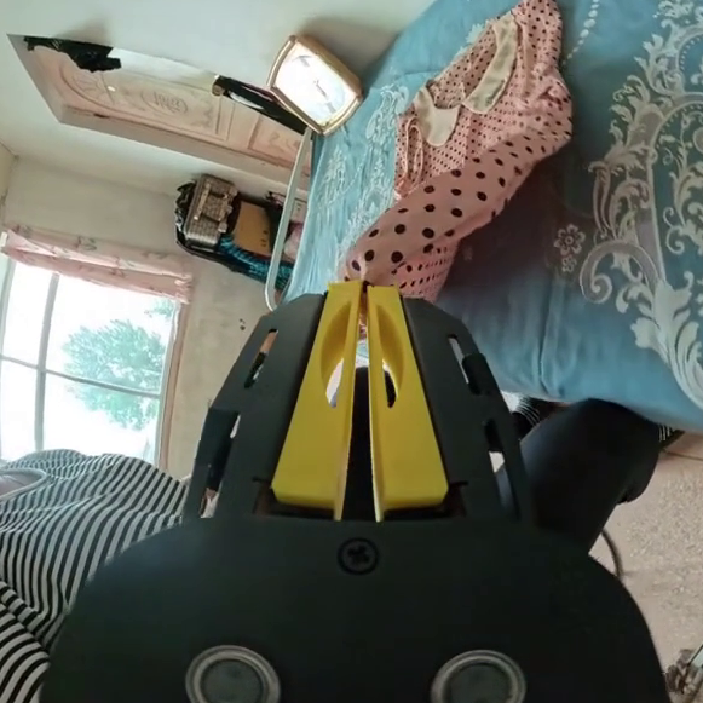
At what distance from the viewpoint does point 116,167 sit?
112.22 inches

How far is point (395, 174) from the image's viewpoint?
86.2 centimetres

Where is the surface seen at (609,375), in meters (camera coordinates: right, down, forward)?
(0.309, 0.041, 0.341)

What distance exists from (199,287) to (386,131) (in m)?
3.558

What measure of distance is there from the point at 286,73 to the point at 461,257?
4.729 feet

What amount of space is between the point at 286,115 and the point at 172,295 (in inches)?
111.29

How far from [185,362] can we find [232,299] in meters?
1.020

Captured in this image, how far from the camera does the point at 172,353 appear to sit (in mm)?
3995

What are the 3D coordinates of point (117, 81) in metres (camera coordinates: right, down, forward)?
(-1.694, -1.801, 1.539)

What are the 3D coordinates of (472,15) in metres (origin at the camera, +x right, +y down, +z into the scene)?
(0.341, -0.916, 0.597)

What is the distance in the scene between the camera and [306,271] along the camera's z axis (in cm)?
153.4

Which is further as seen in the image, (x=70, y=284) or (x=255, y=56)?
(x=70, y=284)

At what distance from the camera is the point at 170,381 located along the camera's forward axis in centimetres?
405.5

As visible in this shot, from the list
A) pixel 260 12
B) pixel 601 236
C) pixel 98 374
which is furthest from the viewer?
pixel 98 374

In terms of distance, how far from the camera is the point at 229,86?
1.504 m

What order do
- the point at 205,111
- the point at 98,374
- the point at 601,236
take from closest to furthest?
the point at 601,236, the point at 205,111, the point at 98,374

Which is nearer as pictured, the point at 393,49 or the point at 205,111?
the point at 393,49

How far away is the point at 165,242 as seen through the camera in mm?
3575

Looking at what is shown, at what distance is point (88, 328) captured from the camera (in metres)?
3.639

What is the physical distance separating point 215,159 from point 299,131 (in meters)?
1.205

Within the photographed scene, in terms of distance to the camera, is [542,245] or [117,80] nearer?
[542,245]

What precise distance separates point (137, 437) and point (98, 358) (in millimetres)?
1171

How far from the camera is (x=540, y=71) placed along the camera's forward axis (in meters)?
0.404
